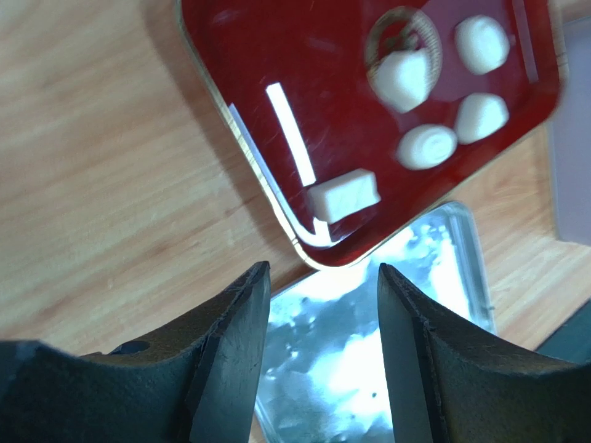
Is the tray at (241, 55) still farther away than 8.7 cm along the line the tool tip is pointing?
Yep
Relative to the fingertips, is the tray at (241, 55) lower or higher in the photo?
In the photo, the tray at (241, 55) appears higher than the fingertips.
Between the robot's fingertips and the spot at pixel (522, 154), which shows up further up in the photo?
In the photo, the spot at pixel (522, 154) appears further up.
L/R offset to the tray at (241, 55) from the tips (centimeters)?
4.2 cm left or so.
